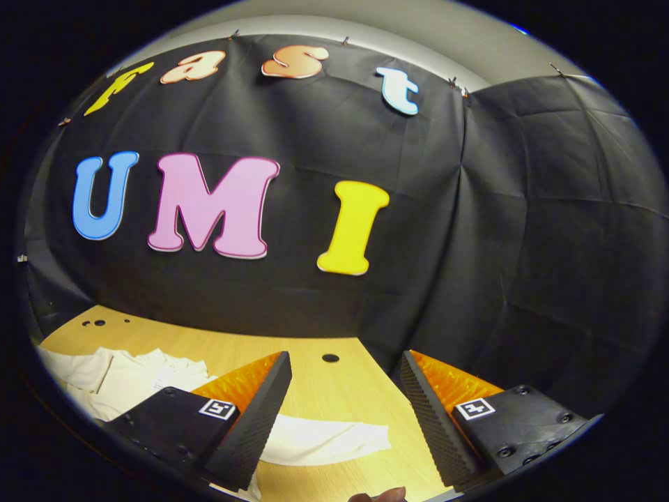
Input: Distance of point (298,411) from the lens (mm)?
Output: 348 millimetres
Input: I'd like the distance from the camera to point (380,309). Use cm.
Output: 76.5 centimetres
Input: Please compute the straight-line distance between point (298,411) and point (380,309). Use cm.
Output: 50.2 centimetres
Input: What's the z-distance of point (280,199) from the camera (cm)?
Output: 58.9 centimetres
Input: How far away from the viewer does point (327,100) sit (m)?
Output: 0.564 metres
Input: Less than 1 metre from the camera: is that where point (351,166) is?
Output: yes
